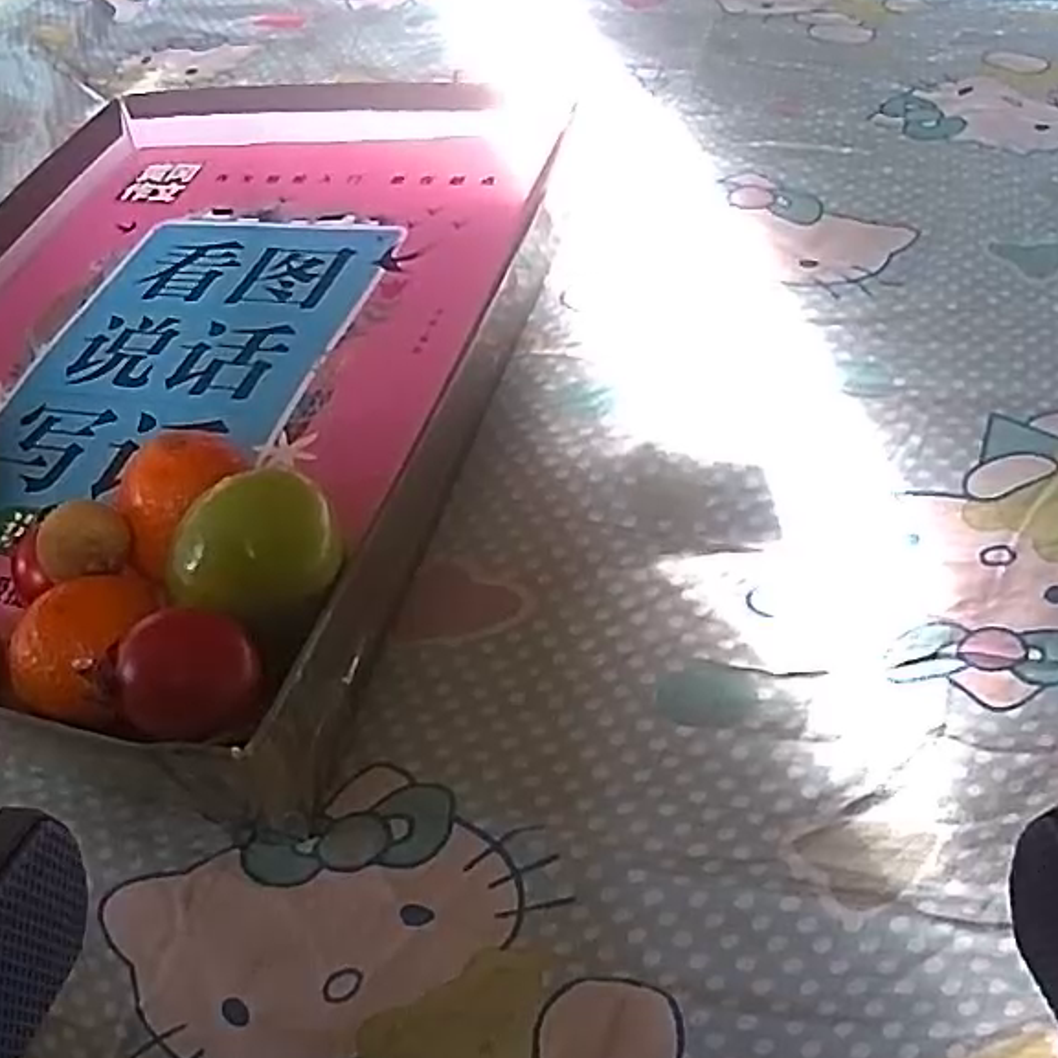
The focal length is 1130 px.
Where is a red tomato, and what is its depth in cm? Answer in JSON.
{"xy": [184, 667], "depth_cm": 22.5}
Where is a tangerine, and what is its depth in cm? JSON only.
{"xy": [63, 643], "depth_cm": 23.7}
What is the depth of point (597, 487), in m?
0.32
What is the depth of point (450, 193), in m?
0.43
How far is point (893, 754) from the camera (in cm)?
24.5
